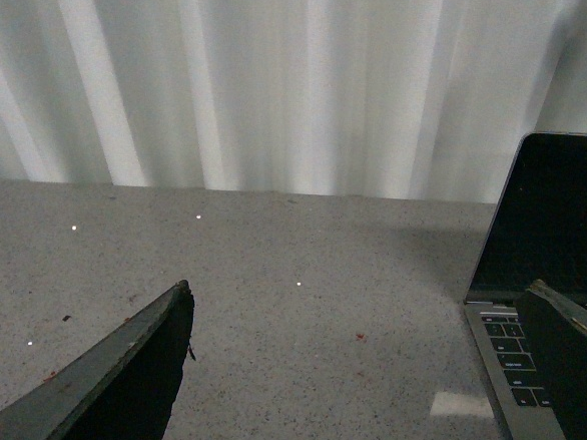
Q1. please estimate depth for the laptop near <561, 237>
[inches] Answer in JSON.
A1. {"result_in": 14.8}

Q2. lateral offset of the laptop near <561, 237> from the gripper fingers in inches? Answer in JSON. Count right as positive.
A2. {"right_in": 8.7}

